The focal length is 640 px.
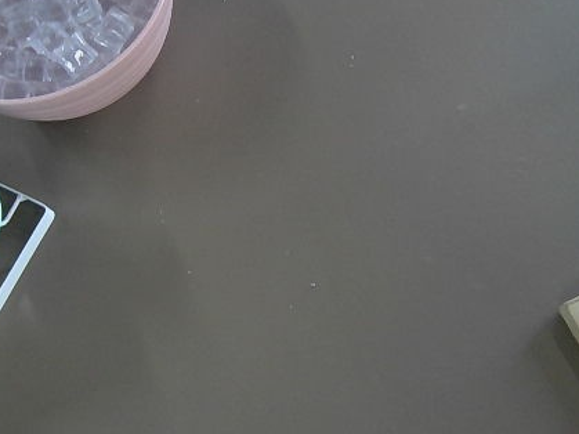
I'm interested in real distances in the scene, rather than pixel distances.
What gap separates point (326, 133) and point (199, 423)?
8.97 inches

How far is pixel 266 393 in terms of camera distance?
0.44 meters

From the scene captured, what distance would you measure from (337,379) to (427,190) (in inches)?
5.90

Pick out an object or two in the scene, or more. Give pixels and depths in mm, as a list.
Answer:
- pink ice bowl (38, 0): 466 mm

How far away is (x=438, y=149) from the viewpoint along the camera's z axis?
0.48 metres

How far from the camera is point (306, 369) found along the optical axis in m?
0.44

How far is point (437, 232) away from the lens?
0.46m

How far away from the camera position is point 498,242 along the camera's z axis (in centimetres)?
45.8

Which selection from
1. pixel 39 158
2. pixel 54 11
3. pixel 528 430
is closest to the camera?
pixel 528 430

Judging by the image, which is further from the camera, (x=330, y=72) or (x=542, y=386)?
(x=330, y=72)

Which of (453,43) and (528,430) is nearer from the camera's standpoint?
(528,430)

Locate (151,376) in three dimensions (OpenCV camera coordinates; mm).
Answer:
(-95, 110, 443)

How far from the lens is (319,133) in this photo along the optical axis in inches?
19.30

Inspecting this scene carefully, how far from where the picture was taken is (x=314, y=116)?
0.49 m

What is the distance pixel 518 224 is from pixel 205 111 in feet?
0.81

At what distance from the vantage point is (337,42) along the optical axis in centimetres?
51.3

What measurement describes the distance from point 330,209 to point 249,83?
0.403 feet

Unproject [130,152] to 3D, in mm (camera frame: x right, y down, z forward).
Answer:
(-123, -50, 494)
